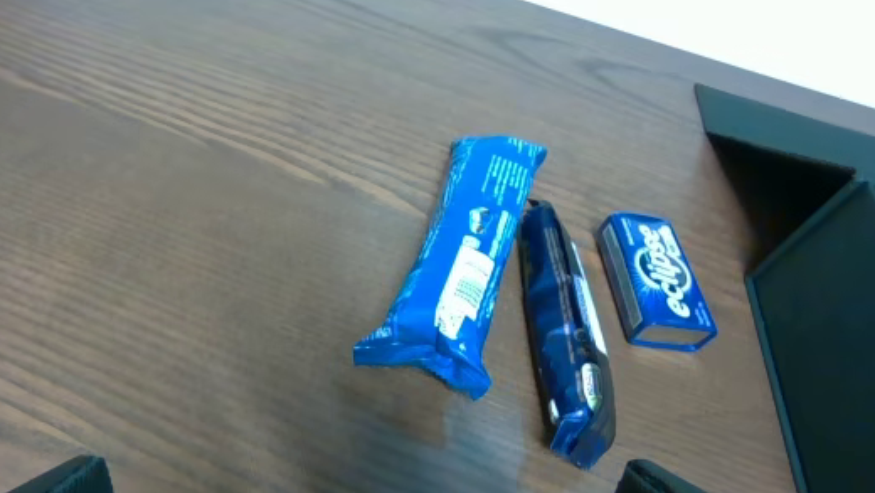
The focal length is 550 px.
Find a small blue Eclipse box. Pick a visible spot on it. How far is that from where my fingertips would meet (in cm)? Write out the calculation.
Where the fingertips would meet: pixel (353, 488), depth ≈ 9.5 cm
Small blue Eclipse box: pixel (667, 320), depth ≈ 26.5 cm
Forward = object depth - fingertip depth = 26.5 - 9.5 = 17.0 cm
Right of the fingertips ≈ 15.1 cm
Down from the fingertips ≈ -2.1 cm
Total distance = sqrt(forward^2 + right^2 + down^2) = sqrt(17.0^2 + 15.1^2 + (-2.1)^2) = 22.8 cm
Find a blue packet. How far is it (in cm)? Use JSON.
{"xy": [428, 337], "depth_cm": 21.7}
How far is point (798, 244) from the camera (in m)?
0.290
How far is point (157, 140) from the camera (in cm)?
31.6
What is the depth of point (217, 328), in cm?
24.5
